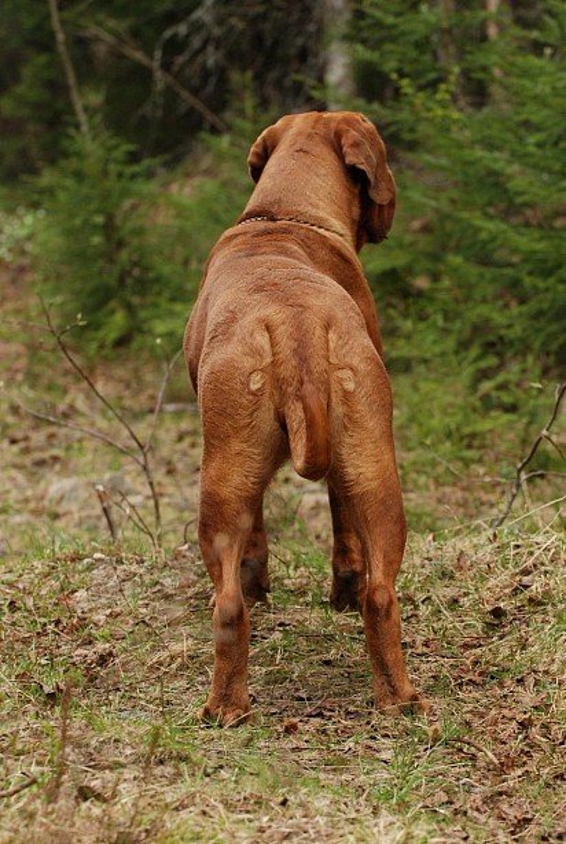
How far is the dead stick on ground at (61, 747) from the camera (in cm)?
668.4
